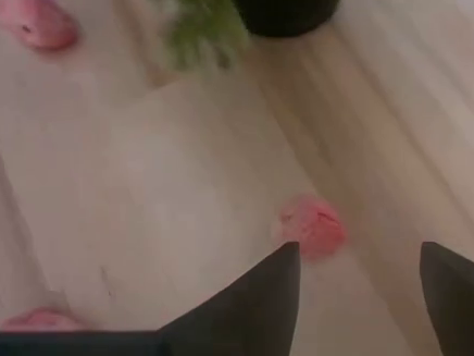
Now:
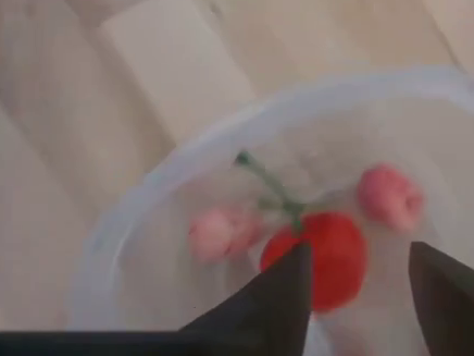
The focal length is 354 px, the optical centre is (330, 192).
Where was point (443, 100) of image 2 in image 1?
out of view
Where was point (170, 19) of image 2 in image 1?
out of view
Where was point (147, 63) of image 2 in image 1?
out of view
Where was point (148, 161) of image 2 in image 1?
out of view
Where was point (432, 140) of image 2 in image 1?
out of view
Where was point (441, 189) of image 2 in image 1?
out of view
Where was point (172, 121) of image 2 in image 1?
out of view
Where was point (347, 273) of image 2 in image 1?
out of view
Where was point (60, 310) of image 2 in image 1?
out of view
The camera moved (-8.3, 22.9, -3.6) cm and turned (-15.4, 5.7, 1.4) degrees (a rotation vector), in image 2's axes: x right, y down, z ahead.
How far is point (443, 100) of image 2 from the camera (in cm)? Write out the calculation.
In image 1: out of view, so can't triangulate
Estimated depth ≈ 17.4 cm
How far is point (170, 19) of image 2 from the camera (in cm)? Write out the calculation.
In image 1: out of view, so can't triangulate
Estimated depth ≈ 16.0 cm
